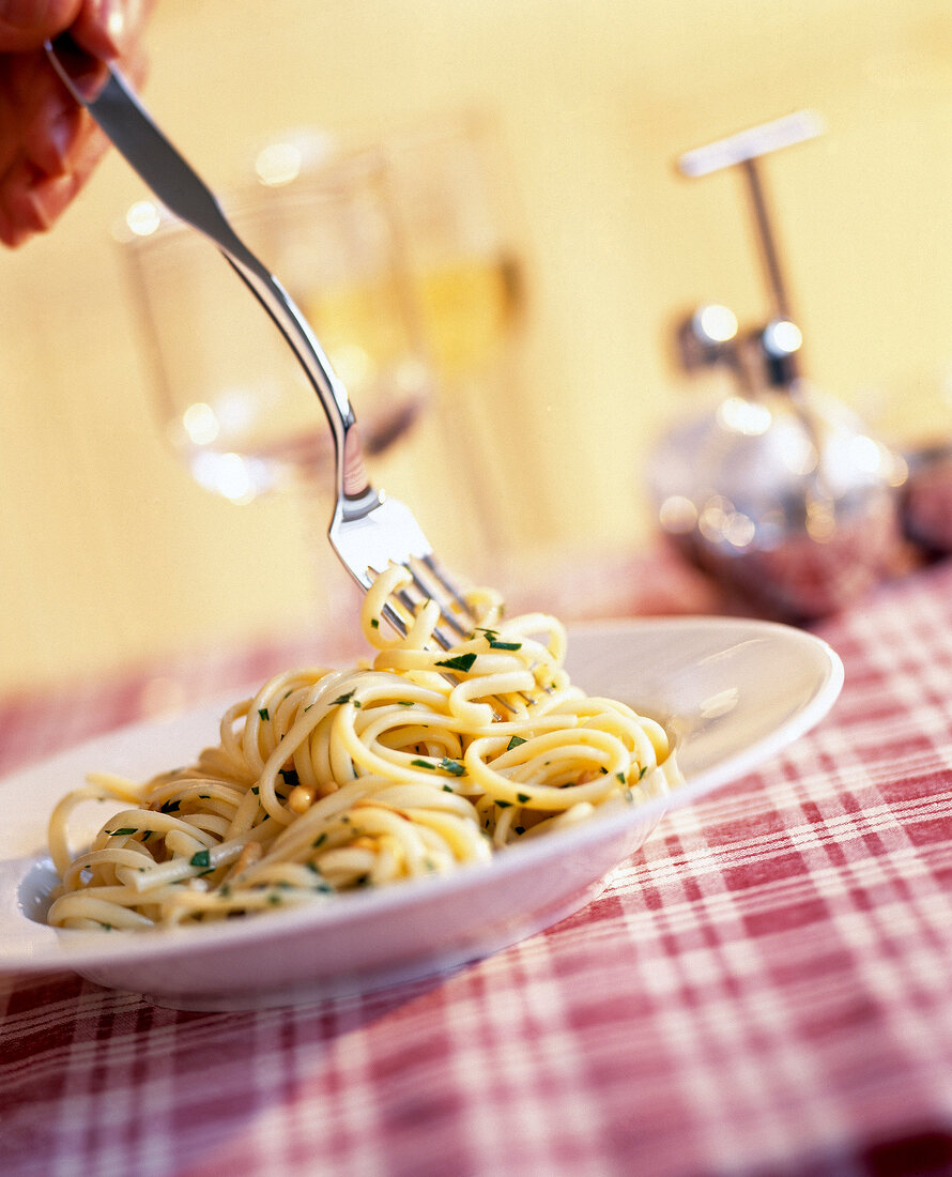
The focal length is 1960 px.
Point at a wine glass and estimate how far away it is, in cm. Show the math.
Pixel: (463, 291)
Edge pixels: (446, 118), (495, 574)
Apparent size = √((495 - 446)² + (574 - 118)²) = 459 px
True size ≈ 19.2 cm
Distance = focal length × true size / apparent size = 1960 × 19.2 / 459 = 82.0 cm
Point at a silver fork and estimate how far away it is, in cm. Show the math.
Pixel: (192, 203)
Edge pixels: (70, 39), (456, 637)
Apparent size = √((456 - 70)² + (637 - 39)²) = 712 px
True size ≈ 17.2 cm
Distance = focal length × true size / apparent size = 1960 × 17.2 / 712 = 47.3 cm
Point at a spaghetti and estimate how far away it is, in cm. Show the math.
Pixel: (363, 779)
Edge pixels: (61, 873), (622, 704)
Apparent size = √((622 - 61)² + (873 - 704)²) = 586 px
True size ≈ 12.8 cm
Distance = focal length × true size / apparent size = 1960 × 12.8 / 586 = 42.8 cm
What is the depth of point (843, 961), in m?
0.370
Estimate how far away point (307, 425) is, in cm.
67.4
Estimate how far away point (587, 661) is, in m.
0.510
